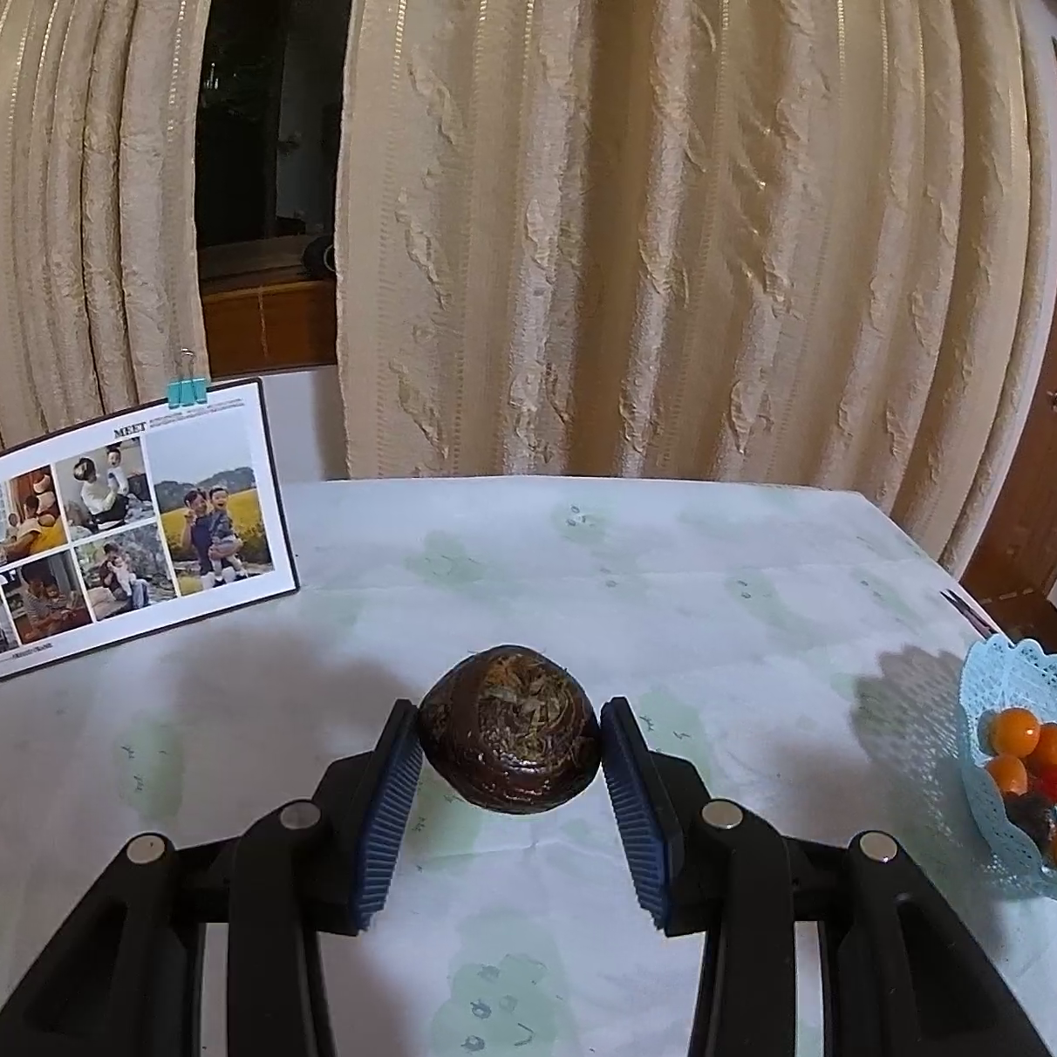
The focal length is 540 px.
The real width of the round dark-brown fruit at (508,726) is roughly 4 centimetres.
The pale green-patterned cloth sits 33 centimetres from the camera.
